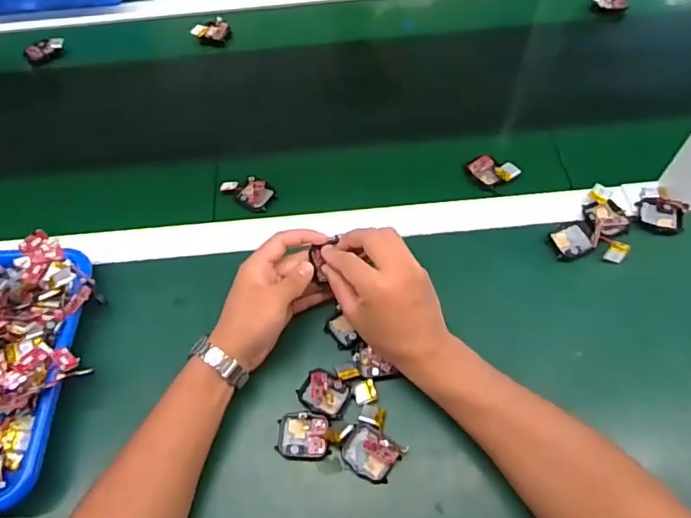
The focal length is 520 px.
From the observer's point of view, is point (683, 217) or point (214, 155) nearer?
point (683, 217)

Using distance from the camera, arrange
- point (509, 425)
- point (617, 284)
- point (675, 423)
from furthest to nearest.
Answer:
1. point (617, 284)
2. point (675, 423)
3. point (509, 425)

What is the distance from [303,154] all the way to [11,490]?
59.7 cm

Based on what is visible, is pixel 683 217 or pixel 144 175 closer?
pixel 683 217

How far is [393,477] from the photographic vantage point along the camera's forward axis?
0.44 metres

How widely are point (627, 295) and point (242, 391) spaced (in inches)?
15.17

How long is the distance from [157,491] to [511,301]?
1.191ft

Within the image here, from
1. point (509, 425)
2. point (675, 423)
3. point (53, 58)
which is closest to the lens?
point (509, 425)

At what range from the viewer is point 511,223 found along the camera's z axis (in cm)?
56.1

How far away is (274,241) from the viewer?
0.47 metres

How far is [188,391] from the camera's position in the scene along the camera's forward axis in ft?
1.42

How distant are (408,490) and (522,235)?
278 mm

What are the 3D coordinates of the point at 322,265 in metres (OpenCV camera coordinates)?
(-0.021, 0.006, 0.483)

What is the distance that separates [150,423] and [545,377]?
13.94 inches

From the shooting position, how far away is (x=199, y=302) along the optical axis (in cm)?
55.1

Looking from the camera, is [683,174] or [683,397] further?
[683,174]

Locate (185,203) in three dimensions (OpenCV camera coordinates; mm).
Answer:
(-238, -83, 777)

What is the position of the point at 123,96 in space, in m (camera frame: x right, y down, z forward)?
(-0.305, -0.223, 0.720)

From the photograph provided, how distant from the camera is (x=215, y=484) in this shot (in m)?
0.44

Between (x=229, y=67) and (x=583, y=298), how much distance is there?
58.5 cm

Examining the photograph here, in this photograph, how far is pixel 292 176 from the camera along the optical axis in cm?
85.5

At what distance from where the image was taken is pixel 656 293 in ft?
1.70

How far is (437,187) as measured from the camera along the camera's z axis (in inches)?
34.84
